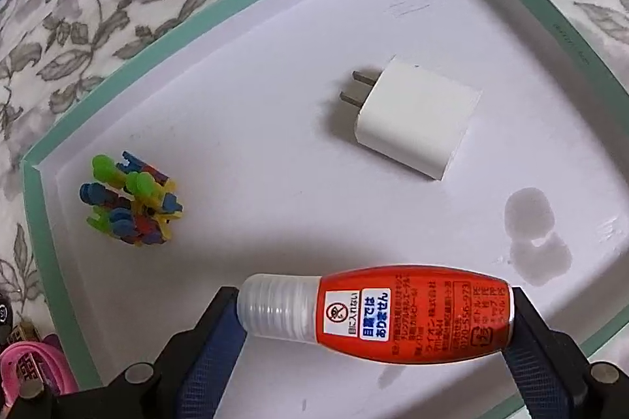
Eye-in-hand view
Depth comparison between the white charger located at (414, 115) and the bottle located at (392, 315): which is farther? the white charger
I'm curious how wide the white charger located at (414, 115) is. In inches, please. ~1.6 in
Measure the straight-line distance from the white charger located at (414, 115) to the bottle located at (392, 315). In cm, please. ~8.8 cm
